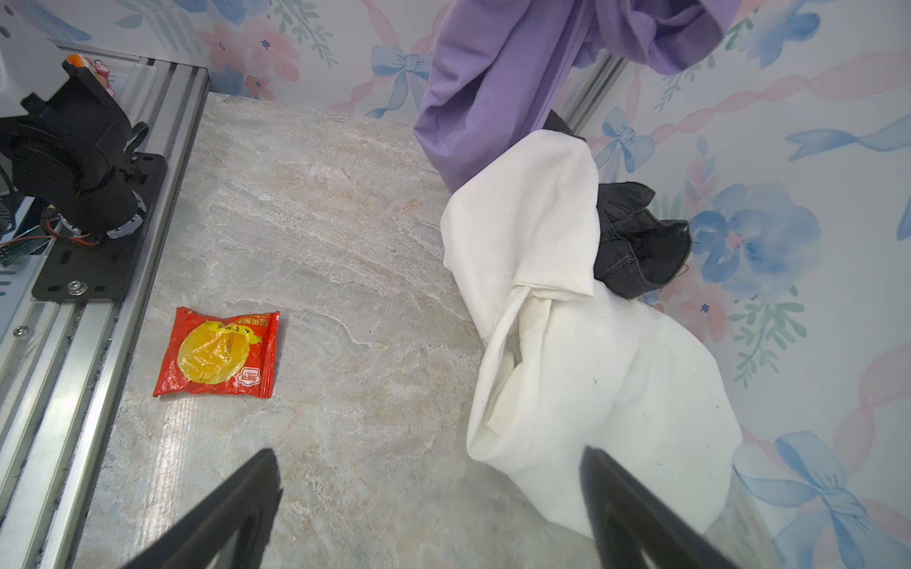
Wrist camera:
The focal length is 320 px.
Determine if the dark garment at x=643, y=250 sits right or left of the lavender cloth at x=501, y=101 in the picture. right
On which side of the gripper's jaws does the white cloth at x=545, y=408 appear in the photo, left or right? right
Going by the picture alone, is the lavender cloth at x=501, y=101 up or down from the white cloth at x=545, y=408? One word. up
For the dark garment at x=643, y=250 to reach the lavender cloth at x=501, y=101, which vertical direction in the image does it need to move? up
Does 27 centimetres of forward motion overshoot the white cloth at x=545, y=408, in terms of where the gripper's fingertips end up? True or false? true
